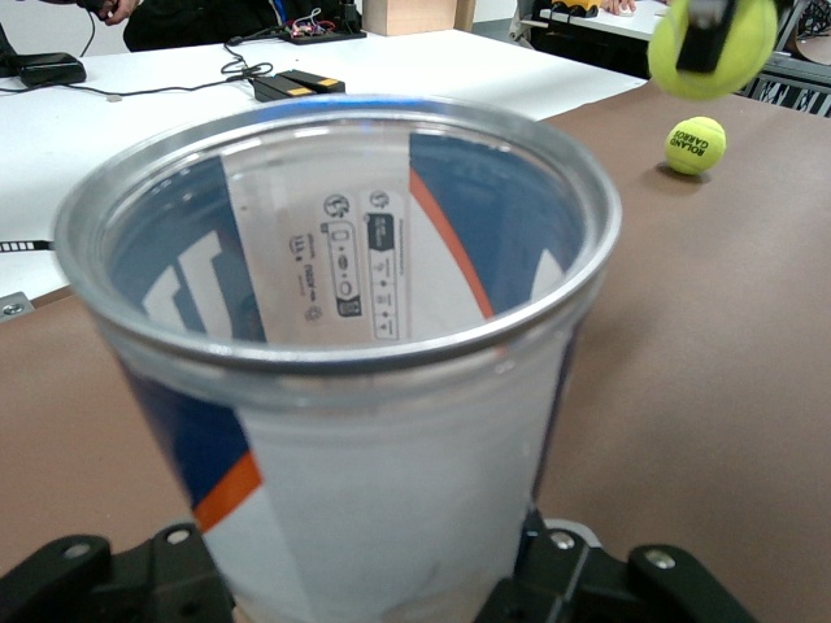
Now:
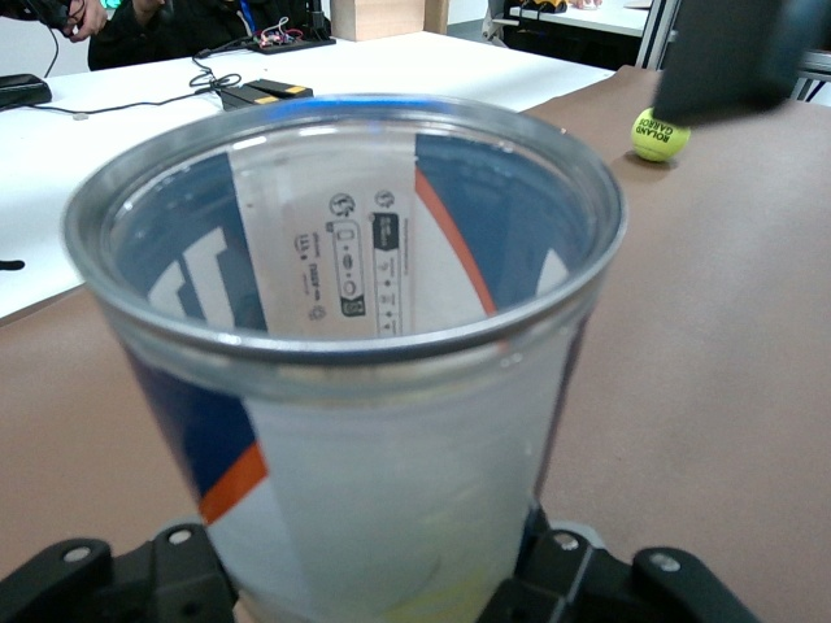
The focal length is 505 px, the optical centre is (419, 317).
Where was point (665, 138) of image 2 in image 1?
[700, 151]
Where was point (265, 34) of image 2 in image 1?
[297, 24]
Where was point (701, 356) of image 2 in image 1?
[732, 376]
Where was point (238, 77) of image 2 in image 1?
[270, 66]
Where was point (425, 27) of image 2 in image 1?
[455, 25]
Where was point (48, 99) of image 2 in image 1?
[83, 79]
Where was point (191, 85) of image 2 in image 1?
[223, 71]
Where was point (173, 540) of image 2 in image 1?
on the gripper
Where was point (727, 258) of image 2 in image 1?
[759, 278]
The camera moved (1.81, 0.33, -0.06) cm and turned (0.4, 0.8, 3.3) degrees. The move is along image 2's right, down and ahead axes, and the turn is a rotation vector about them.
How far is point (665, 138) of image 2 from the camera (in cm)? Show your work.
Same point in image 1: (700, 151)
Lens distortion: small
With the camera's turn undone = (700, 151) rotated by (-0.4, -0.8, -3.3) degrees = (680, 141)
Parallax in x = 680 - 665 = 15 px
Pixels from centre = 680 - 419 = 261 px
Depth = (focal length × move right - pixels from centre × move ahead) / parallax = (505 × 1.81 - 261 × (-0.06)) / 15 = (914.05 - (-15.66)) / 15 = 929.71 / 15 = 62.0 cm
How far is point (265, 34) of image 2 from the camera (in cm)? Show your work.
Same point in image 1: (297, 24)
Lens distortion: small
With the camera's turn undone = (297, 24) rotated by (-0.4, -0.8, -3.3) degrees = (273, 35)
Parallax in x = 273 - 265 = 8 px, too small to triangulate
Depth by eye ≈ 113.8 cm
